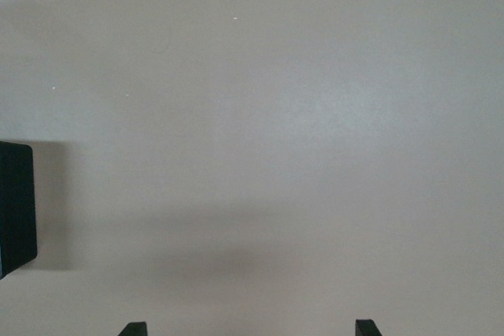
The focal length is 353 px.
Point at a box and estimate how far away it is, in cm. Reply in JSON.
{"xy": [7, 206], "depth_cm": 58.1}
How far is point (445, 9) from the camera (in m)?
0.60
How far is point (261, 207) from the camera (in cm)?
65.5
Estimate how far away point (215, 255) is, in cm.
66.9
